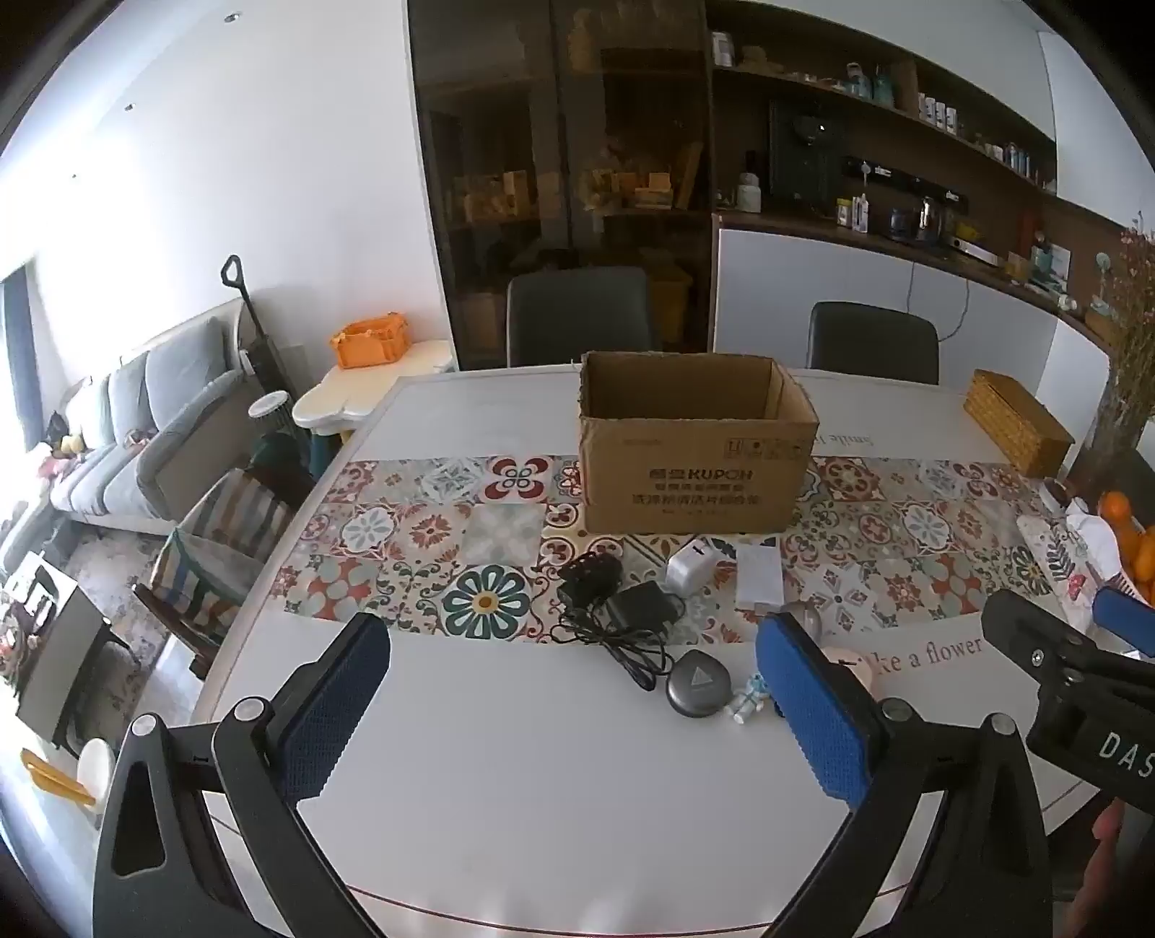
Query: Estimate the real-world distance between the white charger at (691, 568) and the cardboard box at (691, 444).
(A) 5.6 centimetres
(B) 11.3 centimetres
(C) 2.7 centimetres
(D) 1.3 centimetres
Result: (B) 11.3 centimetres
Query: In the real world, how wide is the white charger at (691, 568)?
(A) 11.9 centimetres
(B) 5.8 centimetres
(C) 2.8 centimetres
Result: (B) 5.8 centimetres
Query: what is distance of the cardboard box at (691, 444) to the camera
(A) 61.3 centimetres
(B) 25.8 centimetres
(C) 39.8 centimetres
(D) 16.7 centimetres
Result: (C) 39.8 centimetres
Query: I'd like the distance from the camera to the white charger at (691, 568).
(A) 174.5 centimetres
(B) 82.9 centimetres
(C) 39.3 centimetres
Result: (C) 39.3 centimetres
